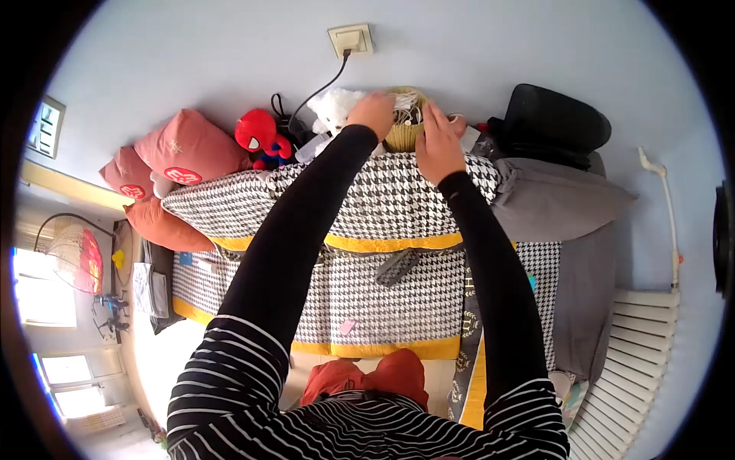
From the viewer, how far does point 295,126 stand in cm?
64.1

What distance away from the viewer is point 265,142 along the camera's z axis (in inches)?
23.90

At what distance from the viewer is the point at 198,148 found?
1.741 ft

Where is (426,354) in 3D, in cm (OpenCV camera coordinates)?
(24.1, 51.8, 94.8)

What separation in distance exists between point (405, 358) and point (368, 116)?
32.39 inches

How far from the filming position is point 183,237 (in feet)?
3.120

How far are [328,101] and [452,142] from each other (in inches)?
13.36

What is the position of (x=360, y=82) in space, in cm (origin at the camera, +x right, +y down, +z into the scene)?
(-3.1, -40.1, 50.8)

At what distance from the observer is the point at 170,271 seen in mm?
1140

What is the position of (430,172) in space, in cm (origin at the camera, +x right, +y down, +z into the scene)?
(9.9, -11.3, 38.3)

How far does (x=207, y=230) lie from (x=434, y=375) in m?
1.494

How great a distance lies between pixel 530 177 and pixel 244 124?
0.773m

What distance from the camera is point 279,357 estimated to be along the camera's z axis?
20.5 cm

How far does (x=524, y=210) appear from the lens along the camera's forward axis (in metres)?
0.543

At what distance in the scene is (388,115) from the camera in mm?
388

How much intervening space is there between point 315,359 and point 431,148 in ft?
4.735

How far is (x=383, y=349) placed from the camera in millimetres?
934

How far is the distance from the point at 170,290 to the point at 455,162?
1755mm
